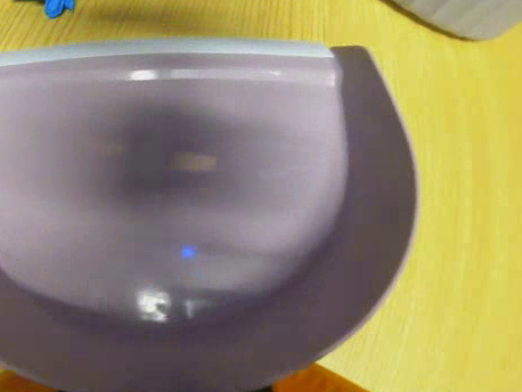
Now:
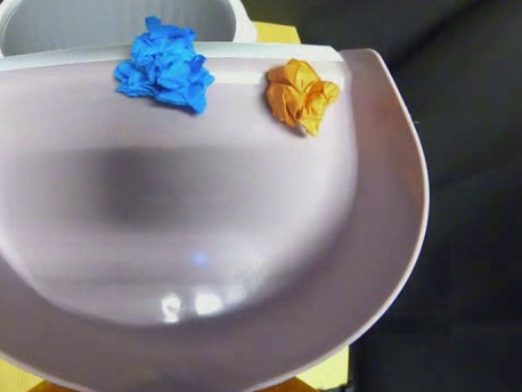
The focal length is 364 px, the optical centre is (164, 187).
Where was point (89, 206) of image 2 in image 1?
moved
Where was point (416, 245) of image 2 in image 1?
moved
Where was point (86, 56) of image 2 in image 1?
moved
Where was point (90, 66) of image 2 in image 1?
moved
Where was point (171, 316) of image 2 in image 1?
moved
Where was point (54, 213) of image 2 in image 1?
moved
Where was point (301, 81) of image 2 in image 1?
moved
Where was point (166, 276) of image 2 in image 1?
moved
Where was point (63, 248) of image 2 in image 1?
moved
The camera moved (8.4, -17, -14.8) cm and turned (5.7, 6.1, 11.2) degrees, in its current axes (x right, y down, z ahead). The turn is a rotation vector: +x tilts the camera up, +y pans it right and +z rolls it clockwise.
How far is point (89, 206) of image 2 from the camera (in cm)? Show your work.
Match in image 1: it moved, so can't triangulate
Depth by eye ~ 15.5 cm
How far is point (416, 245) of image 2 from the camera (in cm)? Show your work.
Match in image 1: it moved, so can't triangulate
Depth by eye ~ 10.7 cm
